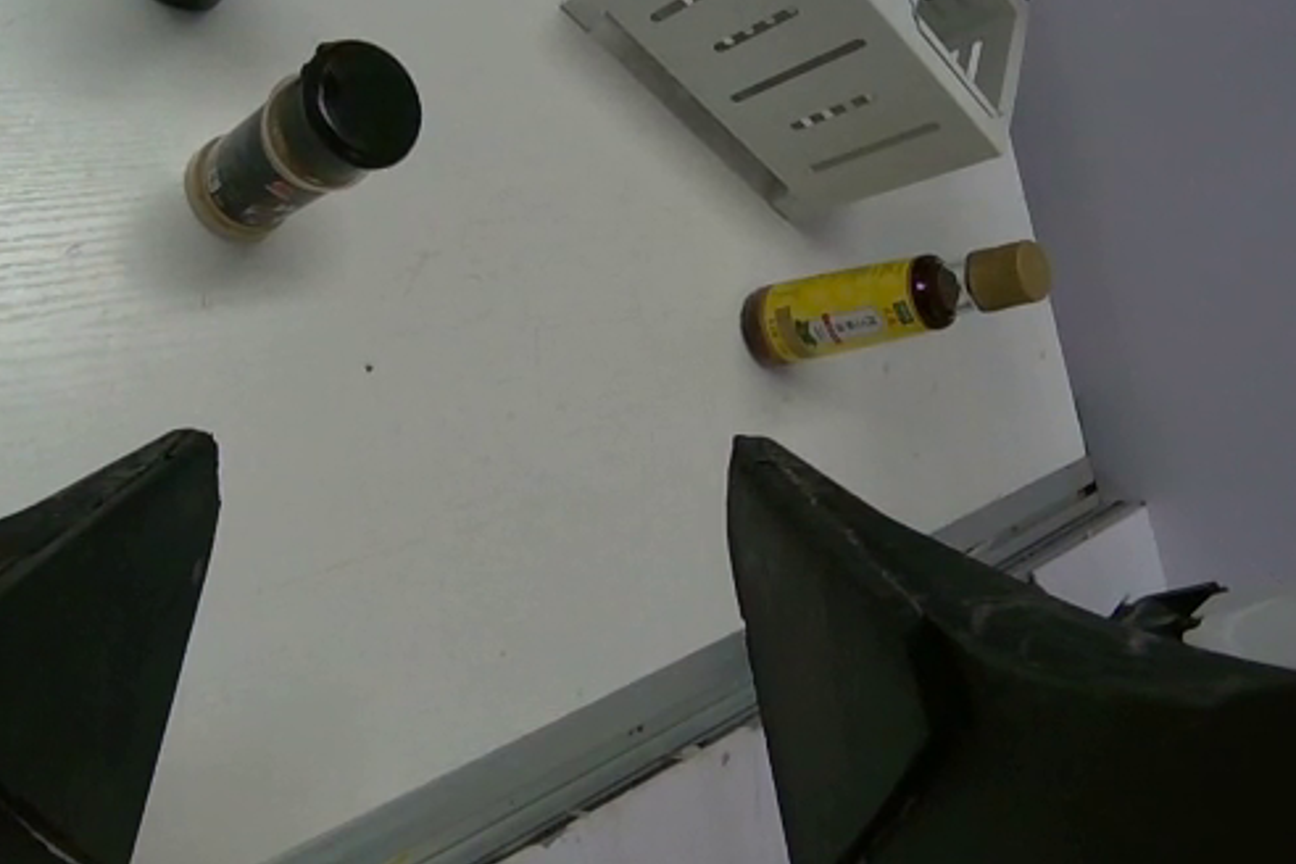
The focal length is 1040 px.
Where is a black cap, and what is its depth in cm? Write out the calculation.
Pixel: (356, 88)
Endpoints: (314, 55), (409, 150)
Apparent size = sqrt((409 - 314)**2 + (150 - 55)**2) = 134 px
Physical size ~ 4.0 cm
Depth = focal length * physical size / apparent size = 1040 * 4.0 / 134 = 31.0 cm
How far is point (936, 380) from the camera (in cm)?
66.5
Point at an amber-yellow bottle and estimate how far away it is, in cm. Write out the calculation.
Pixel: (844, 312)
Endpoints: (743, 332), (1049, 267)
Apparent size = sqrt((1049 - 743)**2 + (332 - 267)**2) = 313 px
Physical size ~ 15.5 cm
Depth = focal length * physical size / apparent size = 1040 * 15.5 / 313 = 51.5 cm
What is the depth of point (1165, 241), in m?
0.762
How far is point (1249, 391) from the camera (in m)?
0.735
